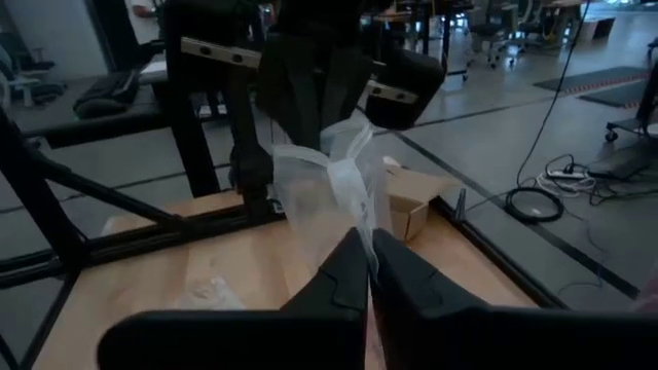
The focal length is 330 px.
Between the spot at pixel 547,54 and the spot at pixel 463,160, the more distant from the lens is the spot at pixel 547,54.
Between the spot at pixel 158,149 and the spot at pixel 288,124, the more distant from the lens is the spot at pixel 158,149.
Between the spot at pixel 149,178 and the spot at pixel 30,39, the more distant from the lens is the spot at pixel 30,39.
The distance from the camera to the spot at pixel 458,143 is 9 feet.
